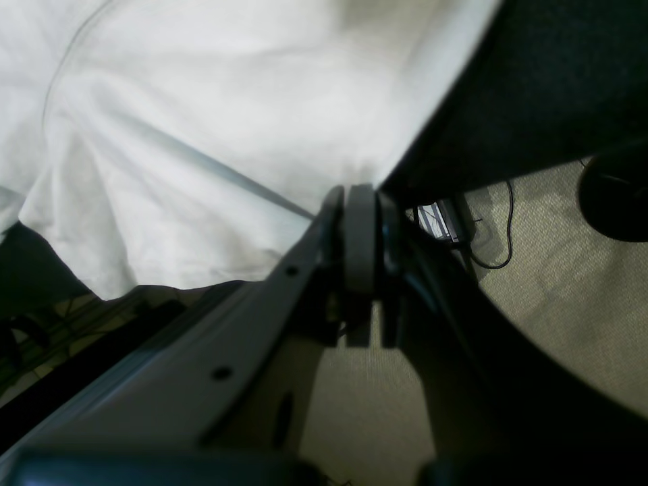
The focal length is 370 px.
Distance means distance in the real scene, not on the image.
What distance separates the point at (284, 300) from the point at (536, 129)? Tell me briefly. ~7.4 cm
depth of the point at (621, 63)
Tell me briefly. Depth: 7.0 cm.
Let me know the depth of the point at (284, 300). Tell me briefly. Approximately 7.6 cm.
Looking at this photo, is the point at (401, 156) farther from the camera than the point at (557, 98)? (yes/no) yes
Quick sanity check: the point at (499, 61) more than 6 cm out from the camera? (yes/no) yes
